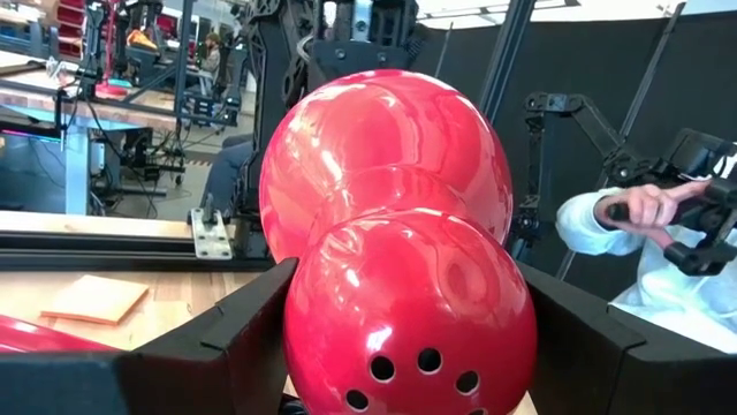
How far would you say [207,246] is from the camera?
568mm

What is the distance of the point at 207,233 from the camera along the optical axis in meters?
0.605

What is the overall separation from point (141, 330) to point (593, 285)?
2.012m

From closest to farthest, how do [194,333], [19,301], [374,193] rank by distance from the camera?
[194,333]
[374,193]
[19,301]

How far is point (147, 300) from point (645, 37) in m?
2.421

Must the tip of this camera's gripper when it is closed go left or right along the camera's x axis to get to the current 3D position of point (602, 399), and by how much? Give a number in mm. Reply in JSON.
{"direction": "right", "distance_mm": 30}

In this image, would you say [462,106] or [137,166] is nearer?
[462,106]

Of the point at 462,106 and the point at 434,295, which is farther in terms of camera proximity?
the point at 462,106

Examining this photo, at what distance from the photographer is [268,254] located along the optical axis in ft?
1.912

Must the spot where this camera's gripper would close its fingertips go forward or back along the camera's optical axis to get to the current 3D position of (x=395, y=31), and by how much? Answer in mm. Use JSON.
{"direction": "forward", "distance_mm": 114}

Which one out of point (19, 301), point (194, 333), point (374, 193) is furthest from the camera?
point (19, 301)

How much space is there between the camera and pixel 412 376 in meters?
0.065

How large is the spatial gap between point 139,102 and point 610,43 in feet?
7.878

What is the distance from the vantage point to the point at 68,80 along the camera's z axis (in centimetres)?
157.3

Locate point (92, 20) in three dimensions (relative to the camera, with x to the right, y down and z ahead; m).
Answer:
(-1.087, -0.742, 1.442)

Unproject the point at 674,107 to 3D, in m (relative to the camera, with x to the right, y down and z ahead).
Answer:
(1.470, -0.496, 1.787)

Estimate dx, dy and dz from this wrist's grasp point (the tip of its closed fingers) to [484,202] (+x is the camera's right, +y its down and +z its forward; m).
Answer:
(0.023, -0.021, 0.001)

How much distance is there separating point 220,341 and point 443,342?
0.123 feet

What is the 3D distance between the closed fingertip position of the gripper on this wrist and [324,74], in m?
0.150

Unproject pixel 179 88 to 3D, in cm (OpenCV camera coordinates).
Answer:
(-88.9, -56.5, 171.8)

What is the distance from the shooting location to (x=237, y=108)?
2243mm

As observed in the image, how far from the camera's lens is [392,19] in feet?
0.732

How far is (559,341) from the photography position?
0.249 ft

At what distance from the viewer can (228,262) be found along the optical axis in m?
0.550

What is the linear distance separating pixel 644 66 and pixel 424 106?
7.732 feet

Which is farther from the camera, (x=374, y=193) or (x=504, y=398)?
(x=374, y=193)

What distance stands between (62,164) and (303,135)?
1.967m
